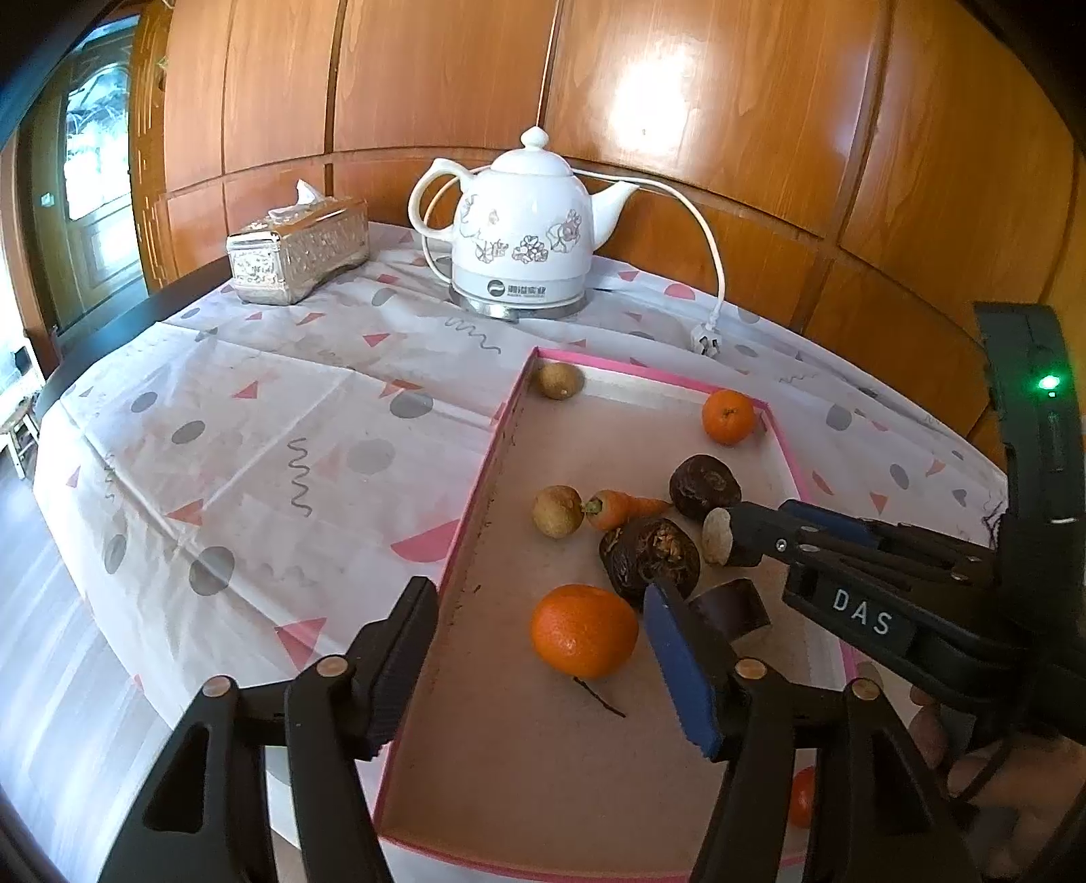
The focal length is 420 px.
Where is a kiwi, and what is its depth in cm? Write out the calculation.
Pixel: (556, 510)
Opposite edges: (557, 485), (557, 538)
Size in pixels = 538 - 485 = 53 px
Real size ≈ 2.5 cm
Depth = focal length · real size / size in pixels = 420 · 2.5 / 53 = 19.8 cm
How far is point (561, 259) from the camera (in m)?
0.360
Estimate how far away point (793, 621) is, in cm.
18.6
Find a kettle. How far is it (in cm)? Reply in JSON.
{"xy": [526, 231], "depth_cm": 33.4}
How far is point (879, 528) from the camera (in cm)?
14.0
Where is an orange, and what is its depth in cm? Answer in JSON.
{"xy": [582, 627], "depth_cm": 14.0}
